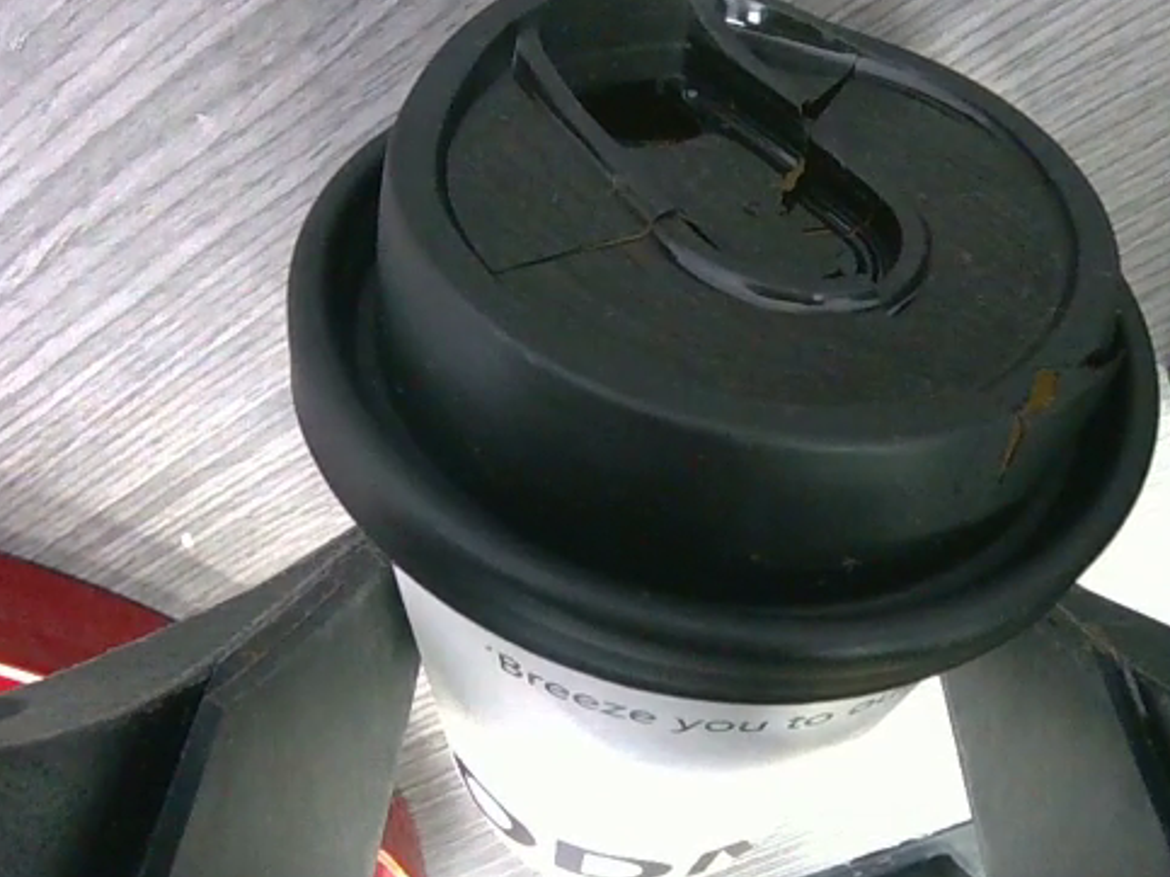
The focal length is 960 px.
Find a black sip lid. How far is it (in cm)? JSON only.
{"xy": [706, 311], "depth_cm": 7.9}
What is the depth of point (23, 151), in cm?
13.0
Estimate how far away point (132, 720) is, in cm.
6.9
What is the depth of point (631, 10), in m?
0.11
